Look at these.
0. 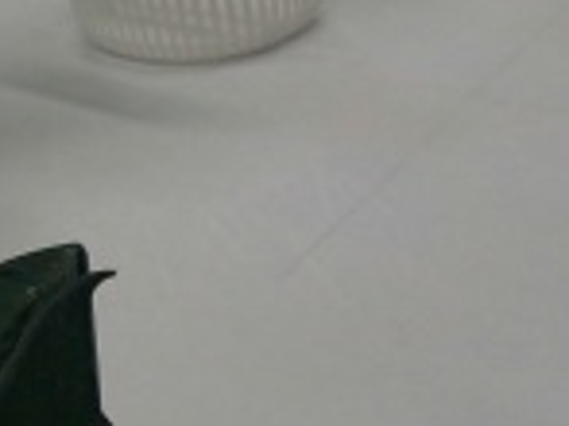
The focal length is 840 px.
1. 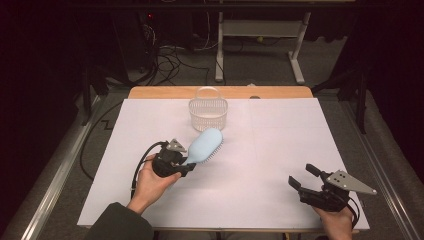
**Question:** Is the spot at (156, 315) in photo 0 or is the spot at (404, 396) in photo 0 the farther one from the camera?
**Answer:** the spot at (156, 315) in photo 0

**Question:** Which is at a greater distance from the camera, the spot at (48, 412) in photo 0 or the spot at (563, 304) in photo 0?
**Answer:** the spot at (563, 304) in photo 0

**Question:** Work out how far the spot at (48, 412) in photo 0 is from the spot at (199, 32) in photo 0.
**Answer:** 312 millimetres

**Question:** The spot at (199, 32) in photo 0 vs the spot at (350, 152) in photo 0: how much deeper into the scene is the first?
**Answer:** 76 millimetres

